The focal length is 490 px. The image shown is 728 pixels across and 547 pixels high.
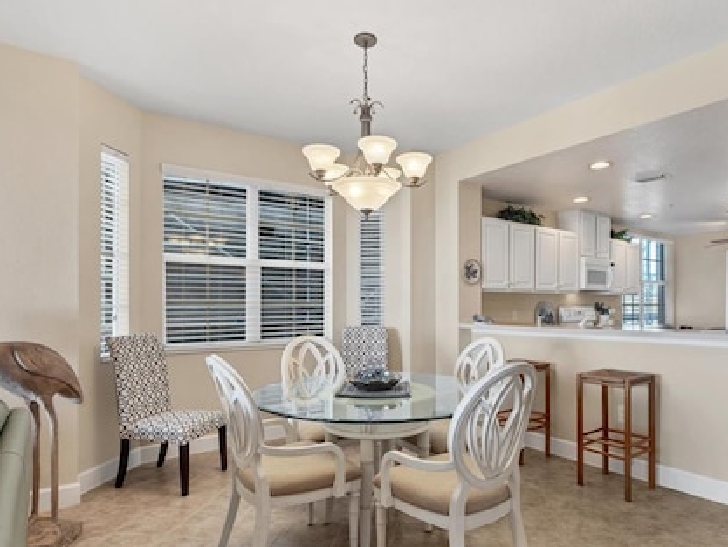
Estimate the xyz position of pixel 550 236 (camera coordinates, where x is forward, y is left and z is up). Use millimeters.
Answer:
(5642, -2204, 417)

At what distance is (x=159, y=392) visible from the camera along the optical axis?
3.68 meters

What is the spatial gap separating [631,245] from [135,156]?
21.0 ft

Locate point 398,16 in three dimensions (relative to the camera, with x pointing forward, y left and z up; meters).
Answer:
(2.67, -0.19, 1.33)

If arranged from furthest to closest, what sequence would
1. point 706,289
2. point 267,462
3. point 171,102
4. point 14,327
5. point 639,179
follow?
1. point 706,289
2. point 639,179
3. point 171,102
4. point 14,327
5. point 267,462

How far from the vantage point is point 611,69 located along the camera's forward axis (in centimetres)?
311

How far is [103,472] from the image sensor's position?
3556 millimetres

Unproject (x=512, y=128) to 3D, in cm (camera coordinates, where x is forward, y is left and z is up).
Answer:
(413, -126, 120)

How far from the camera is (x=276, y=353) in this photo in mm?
4555

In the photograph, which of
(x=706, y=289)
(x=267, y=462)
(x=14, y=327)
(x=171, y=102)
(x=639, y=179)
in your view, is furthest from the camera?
(x=706, y=289)

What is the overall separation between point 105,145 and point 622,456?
4.23 m

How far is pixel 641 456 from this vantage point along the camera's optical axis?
324 cm

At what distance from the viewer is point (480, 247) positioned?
4.88 meters

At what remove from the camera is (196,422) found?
335cm

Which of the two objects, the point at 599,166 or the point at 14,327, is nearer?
the point at 14,327

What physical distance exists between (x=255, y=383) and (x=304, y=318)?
0.76m

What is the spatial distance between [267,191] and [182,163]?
2.50 feet

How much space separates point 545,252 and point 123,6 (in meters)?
4.53

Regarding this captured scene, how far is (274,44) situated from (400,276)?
2.43m

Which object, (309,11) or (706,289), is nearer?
(309,11)

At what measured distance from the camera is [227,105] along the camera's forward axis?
154 inches

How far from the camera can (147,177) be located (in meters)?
4.12

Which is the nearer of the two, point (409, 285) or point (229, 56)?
point (229, 56)
